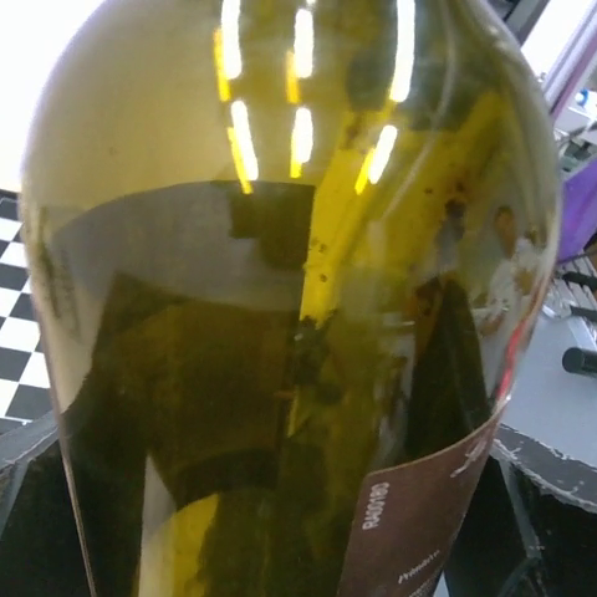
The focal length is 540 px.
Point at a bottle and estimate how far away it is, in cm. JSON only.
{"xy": [290, 310], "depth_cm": 6.3}
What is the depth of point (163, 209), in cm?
6.2
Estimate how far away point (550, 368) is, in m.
0.728
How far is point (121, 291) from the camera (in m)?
0.066
